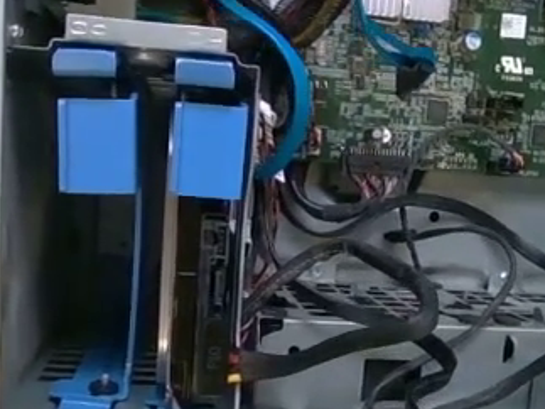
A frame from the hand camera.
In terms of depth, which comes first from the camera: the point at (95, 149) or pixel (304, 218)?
the point at (95, 149)
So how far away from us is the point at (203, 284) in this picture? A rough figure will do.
roughly 198mm
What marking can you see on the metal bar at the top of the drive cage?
It has small rounded shapes side by side, like two pairs of rings.
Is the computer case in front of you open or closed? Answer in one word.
Open
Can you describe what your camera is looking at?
You are looking into the open metal case of a computer. On the left is a drive cage with blue plastic parts, and on the right is a green circuit board with several black cables running below it. A flat blue cable curves down near the top middle.
